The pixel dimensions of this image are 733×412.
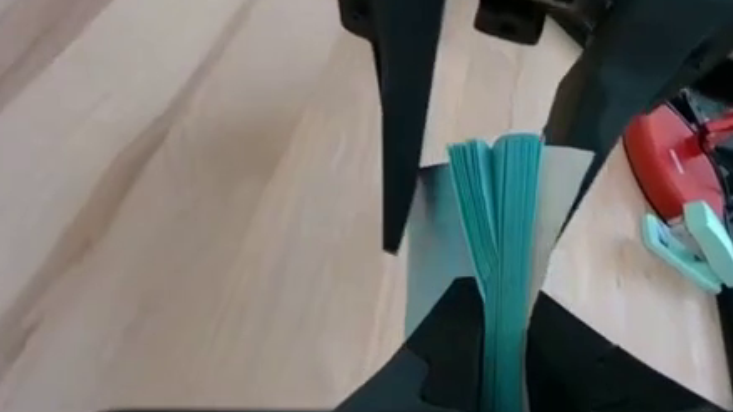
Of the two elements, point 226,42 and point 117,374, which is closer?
point 117,374

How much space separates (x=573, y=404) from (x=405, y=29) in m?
0.091

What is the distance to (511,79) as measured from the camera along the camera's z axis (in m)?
0.423

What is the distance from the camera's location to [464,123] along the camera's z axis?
0.362 meters

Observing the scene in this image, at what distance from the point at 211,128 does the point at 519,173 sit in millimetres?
186

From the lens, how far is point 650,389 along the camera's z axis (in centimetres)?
5.9

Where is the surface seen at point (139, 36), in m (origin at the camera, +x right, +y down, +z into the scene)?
(-0.097, -0.074, 0.249)

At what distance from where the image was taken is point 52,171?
207 mm

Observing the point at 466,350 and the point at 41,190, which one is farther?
the point at 41,190

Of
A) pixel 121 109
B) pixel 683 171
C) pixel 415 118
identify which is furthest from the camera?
pixel 683 171

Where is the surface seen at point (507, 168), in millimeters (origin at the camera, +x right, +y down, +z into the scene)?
(25, -7, 94)

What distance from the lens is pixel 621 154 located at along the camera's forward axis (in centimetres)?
48.9

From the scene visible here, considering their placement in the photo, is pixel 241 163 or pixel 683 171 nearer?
pixel 241 163

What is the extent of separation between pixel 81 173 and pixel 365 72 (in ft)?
0.547

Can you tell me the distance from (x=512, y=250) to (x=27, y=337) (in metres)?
0.164

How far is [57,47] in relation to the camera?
22.6 cm

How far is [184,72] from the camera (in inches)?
10.02

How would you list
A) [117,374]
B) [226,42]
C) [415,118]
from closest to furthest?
[415,118]
[117,374]
[226,42]

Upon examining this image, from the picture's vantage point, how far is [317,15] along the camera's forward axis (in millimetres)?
320

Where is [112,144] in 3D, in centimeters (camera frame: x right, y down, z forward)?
(-9.7, -2.4, 22.3)

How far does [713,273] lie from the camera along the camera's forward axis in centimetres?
46.9

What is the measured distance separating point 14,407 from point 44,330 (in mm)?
23

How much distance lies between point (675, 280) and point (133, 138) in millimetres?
444
